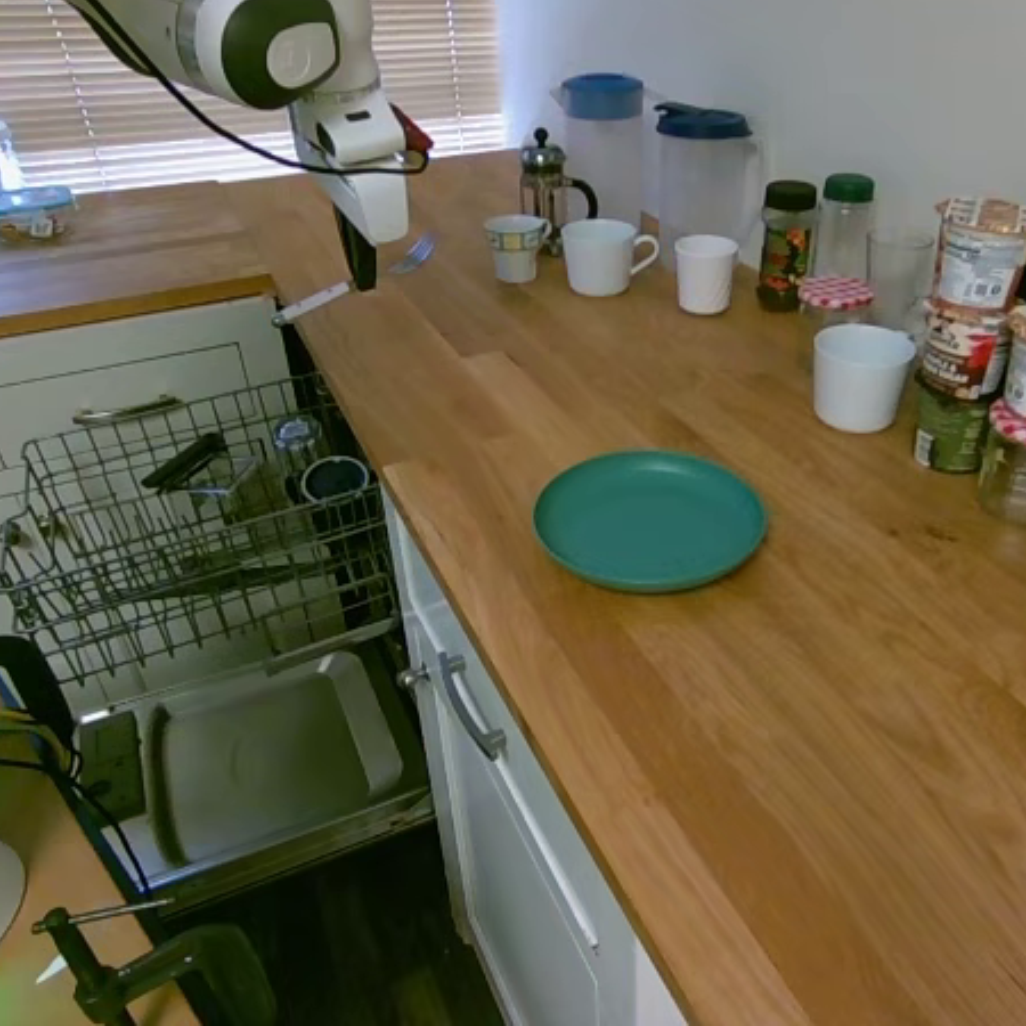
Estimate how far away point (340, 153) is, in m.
0.753
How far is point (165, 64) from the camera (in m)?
0.691
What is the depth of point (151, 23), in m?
0.671
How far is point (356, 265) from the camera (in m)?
0.908
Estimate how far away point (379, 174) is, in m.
0.778
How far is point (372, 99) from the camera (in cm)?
78.6
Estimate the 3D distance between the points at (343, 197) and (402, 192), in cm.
7.7
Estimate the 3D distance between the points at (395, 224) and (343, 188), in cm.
6.8
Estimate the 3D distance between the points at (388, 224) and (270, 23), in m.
0.189
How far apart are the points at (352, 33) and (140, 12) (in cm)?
15.8
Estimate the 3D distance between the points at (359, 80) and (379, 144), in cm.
5.9
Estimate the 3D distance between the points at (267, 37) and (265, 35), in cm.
0.2
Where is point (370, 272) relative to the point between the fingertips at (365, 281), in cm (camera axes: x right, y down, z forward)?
1.0, -0.6, -1.7
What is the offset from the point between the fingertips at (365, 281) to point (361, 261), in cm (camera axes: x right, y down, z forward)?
0.6, -1.3, -3.5
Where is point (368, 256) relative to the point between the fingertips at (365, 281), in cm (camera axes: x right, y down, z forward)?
1.3, -1.8, -3.5
